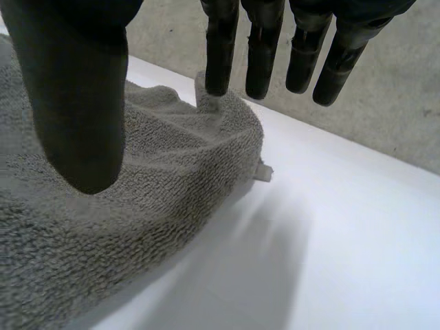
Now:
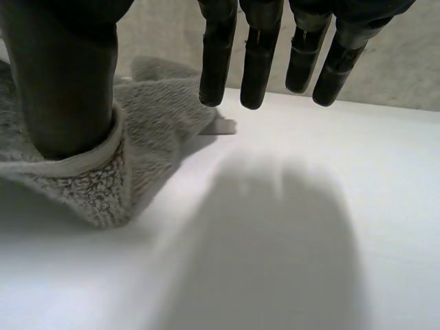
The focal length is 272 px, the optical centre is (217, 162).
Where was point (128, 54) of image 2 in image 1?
[188, 54]
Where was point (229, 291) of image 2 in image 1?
out of view
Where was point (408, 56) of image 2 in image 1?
out of view
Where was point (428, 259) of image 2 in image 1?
out of view
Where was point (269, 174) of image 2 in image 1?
[288, 226]
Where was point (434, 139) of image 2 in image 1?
out of view
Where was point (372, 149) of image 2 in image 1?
[403, 226]
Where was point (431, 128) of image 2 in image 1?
out of view
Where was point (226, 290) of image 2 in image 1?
out of view
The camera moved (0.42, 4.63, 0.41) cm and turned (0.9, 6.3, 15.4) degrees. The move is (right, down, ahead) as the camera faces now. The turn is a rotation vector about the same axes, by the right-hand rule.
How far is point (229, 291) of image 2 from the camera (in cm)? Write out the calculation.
Match in image 1: out of view, so can't triangulate
Estimated depth ≈ 20.3 cm
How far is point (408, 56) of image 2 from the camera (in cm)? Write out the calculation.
Match in image 1: out of view, so can't triangulate
Estimated depth ≈ 55.1 cm
